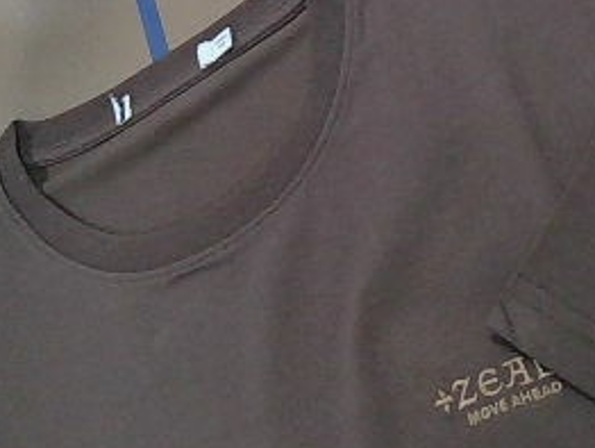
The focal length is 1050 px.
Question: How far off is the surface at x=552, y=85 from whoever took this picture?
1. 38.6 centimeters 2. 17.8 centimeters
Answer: 1

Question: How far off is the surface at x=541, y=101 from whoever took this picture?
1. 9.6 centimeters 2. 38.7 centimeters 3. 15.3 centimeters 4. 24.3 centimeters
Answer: 2

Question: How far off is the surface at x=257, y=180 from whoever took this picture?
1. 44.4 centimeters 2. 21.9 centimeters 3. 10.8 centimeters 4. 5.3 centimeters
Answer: 1

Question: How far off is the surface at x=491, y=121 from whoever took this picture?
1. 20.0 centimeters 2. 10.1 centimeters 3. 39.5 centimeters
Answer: 3

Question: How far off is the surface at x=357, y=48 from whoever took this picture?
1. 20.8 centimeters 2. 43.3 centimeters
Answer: 2

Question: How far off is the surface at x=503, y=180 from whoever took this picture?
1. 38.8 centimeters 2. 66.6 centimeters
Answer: 1

